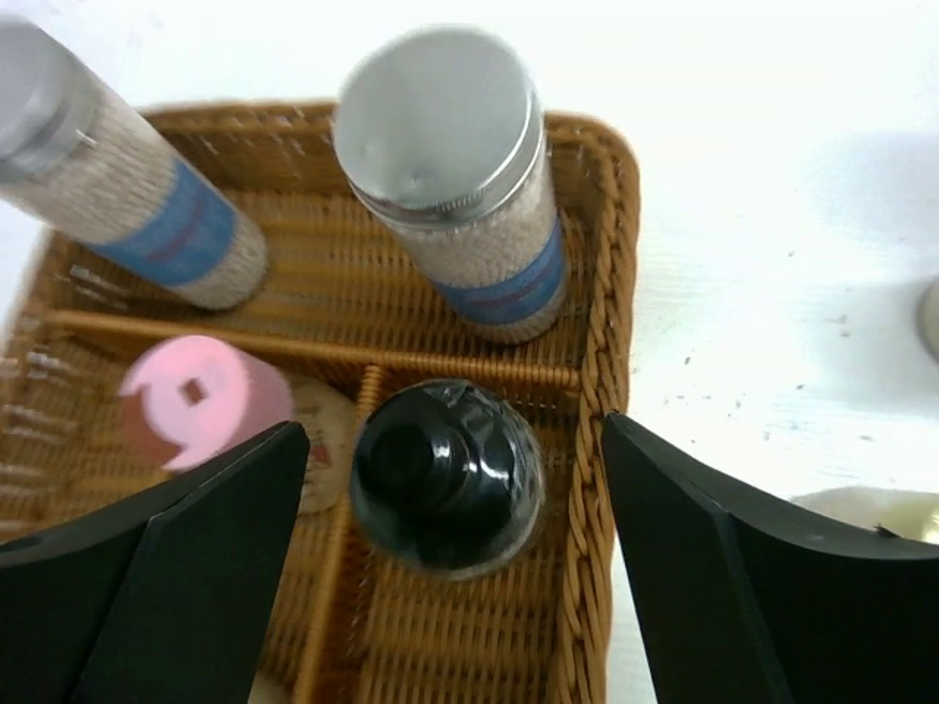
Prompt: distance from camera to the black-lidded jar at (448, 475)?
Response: ~15.5 centimeters.

